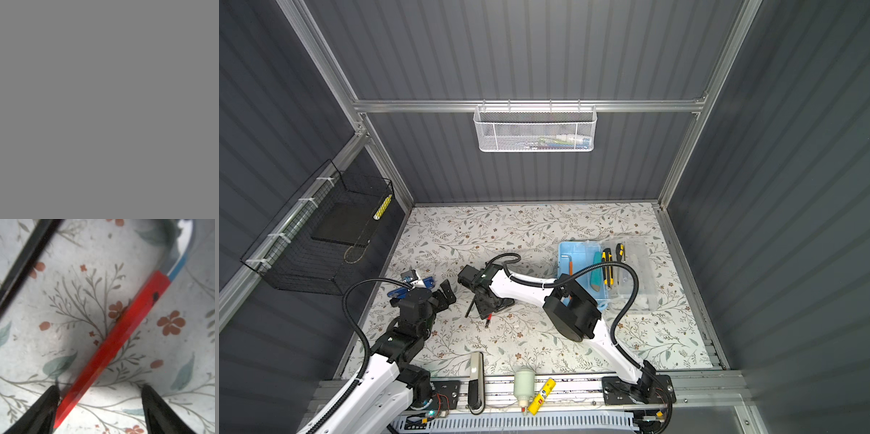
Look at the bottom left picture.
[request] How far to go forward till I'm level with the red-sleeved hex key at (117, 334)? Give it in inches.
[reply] 0.2 inches
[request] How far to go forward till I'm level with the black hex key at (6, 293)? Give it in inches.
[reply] 0.5 inches
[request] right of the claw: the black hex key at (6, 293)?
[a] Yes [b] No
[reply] [b]
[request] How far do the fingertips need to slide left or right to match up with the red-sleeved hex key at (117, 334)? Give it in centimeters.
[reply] right 1.2 centimeters
